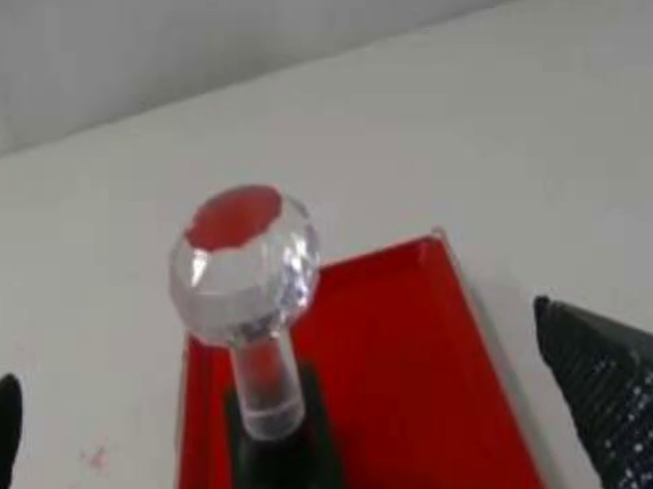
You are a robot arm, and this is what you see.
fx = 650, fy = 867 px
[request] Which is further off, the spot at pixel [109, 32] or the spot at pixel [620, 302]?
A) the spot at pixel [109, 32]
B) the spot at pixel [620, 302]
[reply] A
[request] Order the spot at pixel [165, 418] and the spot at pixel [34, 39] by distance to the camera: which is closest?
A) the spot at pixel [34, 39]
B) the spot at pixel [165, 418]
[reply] B
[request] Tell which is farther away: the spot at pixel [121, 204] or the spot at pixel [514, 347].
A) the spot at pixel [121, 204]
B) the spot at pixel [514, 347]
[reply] A
